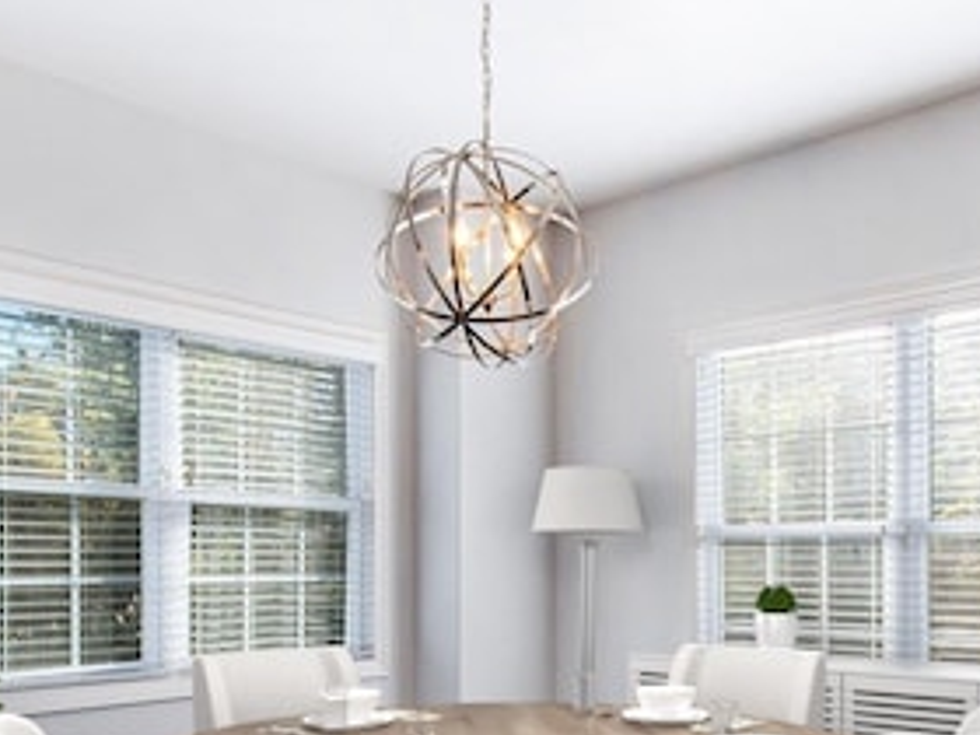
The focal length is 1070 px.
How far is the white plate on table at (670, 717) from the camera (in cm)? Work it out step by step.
Opposite edges: (620, 715), (710, 717)
True size: about 22.2 cm
Apparent size = sqrt((710 - 620)^2 + (717 - 715)^2) = 90 px
Distance from the camera = focal length * true size / apparent size = 1070 * 22.2 / 90 = 263.9 cm
